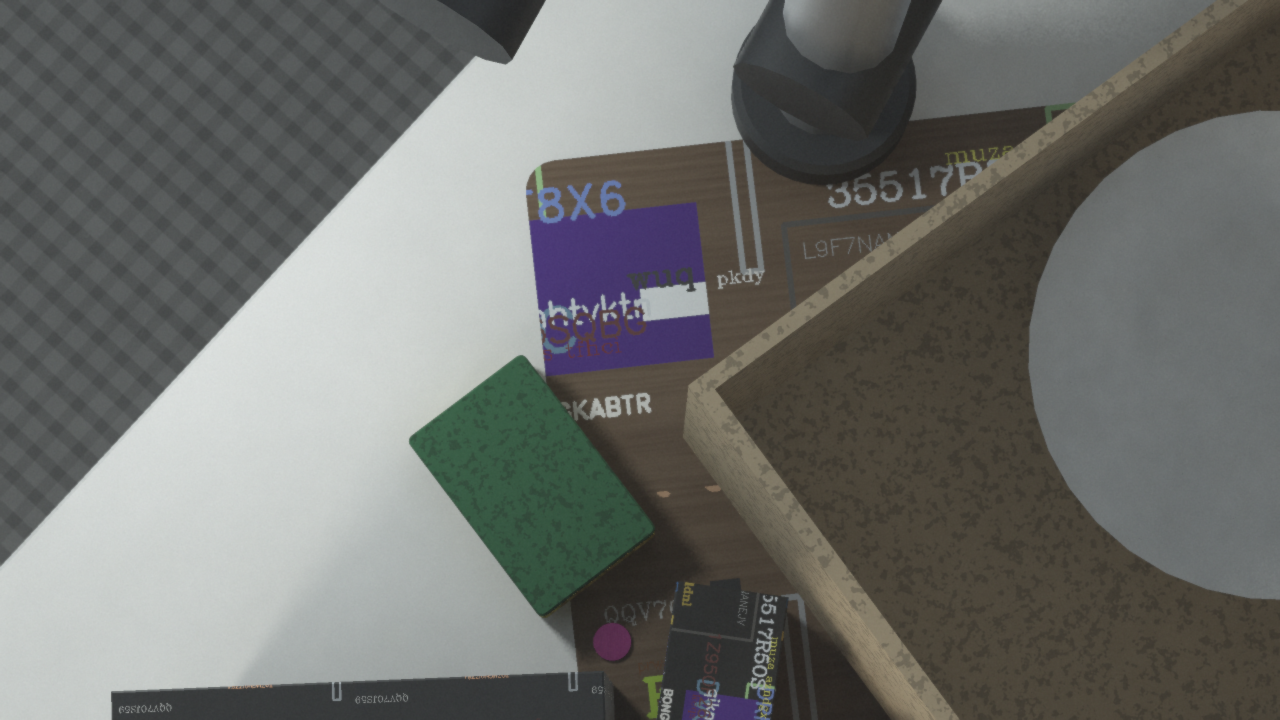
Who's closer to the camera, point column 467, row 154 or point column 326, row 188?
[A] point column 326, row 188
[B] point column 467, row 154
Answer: [B]
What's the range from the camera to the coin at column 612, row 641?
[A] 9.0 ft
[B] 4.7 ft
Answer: [B]
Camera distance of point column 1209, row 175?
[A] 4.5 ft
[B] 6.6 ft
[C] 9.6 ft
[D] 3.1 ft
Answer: [A]
